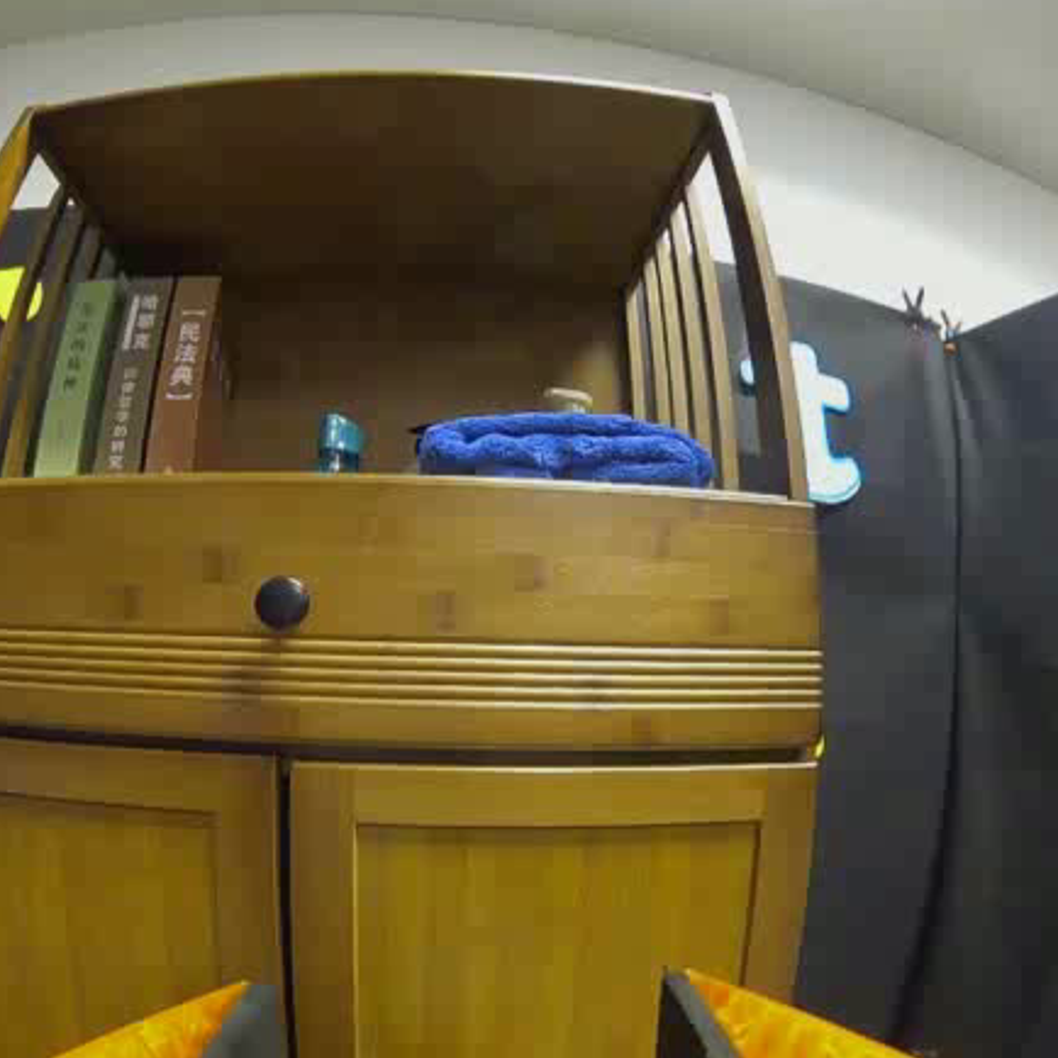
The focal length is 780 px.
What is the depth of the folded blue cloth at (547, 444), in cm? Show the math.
True size ≈ 17.7 cm
Edges: (418, 437), (710, 453)
Size in the image = sqrt((710 - 418)^2 + (453 - 437)^2) = 292 px
Distance from the camera = focal length * true size / size in the image = 780 * 17.7 / 292 = 47.3 cm
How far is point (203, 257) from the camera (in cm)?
72.8
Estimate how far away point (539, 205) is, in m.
0.659
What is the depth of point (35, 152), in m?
0.503
